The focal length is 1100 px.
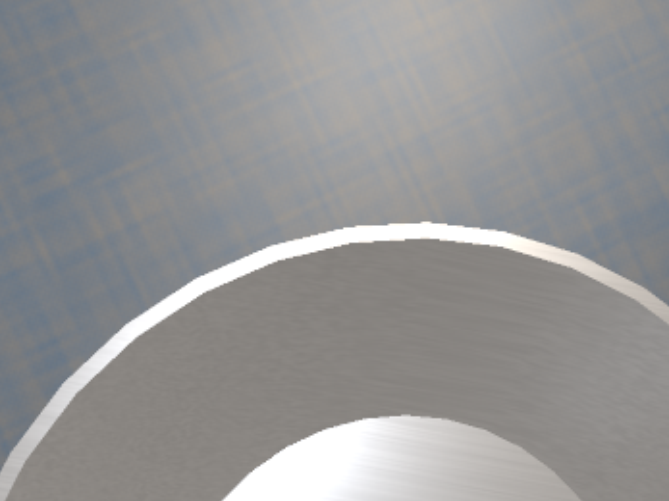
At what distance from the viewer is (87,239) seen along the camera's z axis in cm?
22.8

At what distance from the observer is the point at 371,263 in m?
0.21

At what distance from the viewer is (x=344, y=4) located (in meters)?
0.24

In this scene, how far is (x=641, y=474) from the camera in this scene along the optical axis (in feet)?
0.75

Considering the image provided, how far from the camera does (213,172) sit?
0.764ft

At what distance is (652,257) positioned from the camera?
24.3 cm

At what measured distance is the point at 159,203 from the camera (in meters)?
0.23

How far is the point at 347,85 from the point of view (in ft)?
0.78

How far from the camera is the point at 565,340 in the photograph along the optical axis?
0.728ft

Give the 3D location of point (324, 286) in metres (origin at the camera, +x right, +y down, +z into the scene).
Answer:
(-0.002, 0.007, 0.213)
